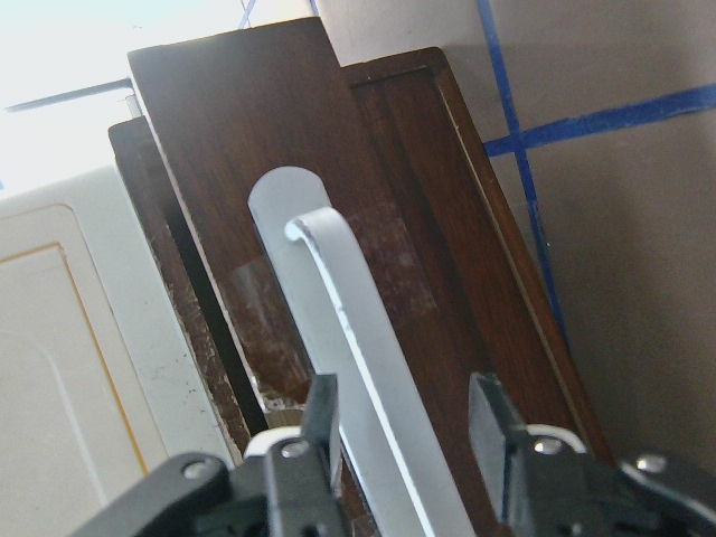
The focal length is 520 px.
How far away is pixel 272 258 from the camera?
180 mm

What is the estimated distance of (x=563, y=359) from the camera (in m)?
0.318

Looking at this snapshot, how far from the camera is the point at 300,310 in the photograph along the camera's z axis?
175 mm

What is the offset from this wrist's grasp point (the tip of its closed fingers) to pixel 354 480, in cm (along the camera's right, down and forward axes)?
(-1.6, 3.8, 2.7)

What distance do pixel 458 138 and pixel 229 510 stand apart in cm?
27.0

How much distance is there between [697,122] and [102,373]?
0.283 metres

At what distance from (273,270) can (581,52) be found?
6.77 inches

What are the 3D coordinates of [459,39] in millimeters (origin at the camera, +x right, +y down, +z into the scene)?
(55, -135, 311)

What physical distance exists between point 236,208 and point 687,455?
0.256 meters

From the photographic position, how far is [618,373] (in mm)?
293

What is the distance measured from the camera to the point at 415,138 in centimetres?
31.5

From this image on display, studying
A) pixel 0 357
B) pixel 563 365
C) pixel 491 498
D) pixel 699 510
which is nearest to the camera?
pixel 699 510

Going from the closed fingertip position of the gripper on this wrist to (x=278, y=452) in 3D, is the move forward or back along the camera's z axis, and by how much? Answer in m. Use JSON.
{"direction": "back", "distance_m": 0.053}

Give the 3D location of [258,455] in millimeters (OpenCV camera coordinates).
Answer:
(-24, 42, 115)

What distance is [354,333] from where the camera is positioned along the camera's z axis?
152mm

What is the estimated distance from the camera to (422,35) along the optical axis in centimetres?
34.4

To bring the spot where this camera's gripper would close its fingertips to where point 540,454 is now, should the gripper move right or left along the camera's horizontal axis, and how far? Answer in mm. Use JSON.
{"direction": "right", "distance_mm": 23}

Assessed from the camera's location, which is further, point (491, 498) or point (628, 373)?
point (628, 373)

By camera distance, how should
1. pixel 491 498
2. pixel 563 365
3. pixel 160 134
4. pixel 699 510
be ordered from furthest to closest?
1. pixel 563 365
2. pixel 160 134
3. pixel 491 498
4. pixel 699 510

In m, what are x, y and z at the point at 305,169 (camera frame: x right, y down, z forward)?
(-0.022, -0.035, 0.187)

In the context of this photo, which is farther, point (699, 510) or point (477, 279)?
point (477, 279)

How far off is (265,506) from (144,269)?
19.9 centimetres

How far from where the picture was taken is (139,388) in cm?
25.7

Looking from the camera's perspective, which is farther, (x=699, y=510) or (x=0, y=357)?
(x=0, y=357)

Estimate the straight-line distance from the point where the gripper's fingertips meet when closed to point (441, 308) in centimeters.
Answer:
14.8

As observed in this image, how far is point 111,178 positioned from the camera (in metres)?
0.269

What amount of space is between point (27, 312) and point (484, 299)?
24.0 centimetres
